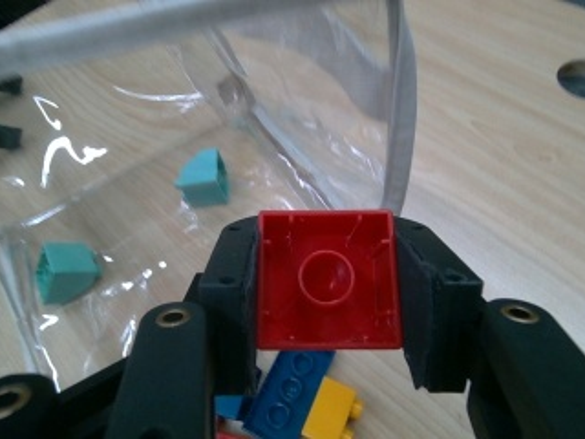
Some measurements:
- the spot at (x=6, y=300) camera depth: 29.5 cm.
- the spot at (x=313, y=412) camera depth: 20.8 cm.
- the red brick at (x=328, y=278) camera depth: 9.8 cm.
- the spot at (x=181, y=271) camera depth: 29.0 cm.
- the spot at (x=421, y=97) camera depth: 34.5 cm.
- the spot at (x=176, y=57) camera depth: 41.0 cm.
